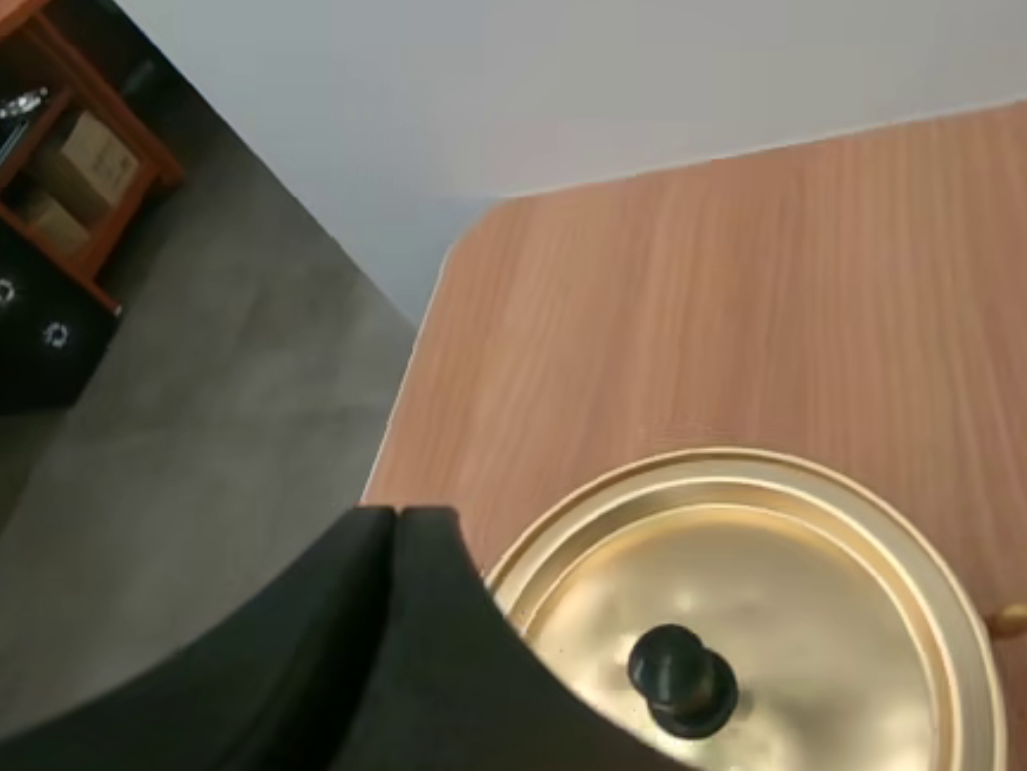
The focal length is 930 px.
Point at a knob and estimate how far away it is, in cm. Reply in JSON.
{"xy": [684, 677], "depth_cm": 25.4}
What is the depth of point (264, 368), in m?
1.812
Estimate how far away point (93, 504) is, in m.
1.778
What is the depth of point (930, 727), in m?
0.247
